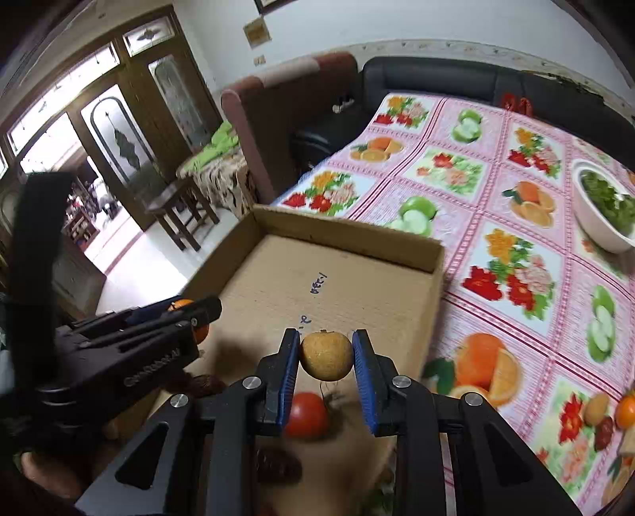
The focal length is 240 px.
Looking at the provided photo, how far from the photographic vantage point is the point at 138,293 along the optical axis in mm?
1631

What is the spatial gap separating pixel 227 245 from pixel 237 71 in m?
2.845

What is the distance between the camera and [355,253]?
0.233 m

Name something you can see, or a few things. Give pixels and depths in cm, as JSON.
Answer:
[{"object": "small brown round fruit", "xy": [326, 355], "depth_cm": 10.3}, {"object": "box", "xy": [349, 228], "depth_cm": 21.2}, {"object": "red tomato", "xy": [306, 415], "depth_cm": 12.8}]

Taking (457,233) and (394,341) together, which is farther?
(457,233)

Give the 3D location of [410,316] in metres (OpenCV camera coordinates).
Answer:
(0.068, 0.034, 0.184)

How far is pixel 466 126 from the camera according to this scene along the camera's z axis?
29.5 cm

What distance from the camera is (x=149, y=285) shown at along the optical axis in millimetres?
1642

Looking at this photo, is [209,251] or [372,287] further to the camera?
[209,251]

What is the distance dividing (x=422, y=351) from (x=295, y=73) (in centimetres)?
142.4

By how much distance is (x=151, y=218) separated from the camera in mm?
2354

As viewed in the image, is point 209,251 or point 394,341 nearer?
point 394,341

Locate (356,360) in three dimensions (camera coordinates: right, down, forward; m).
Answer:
(0.014, 0.039, 0.103)

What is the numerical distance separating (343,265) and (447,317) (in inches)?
4.09

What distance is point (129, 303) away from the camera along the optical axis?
158.7 centimetres

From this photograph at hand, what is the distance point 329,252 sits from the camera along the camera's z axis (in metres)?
0.240

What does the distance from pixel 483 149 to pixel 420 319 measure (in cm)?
29.4

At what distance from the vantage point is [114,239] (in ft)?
8.356
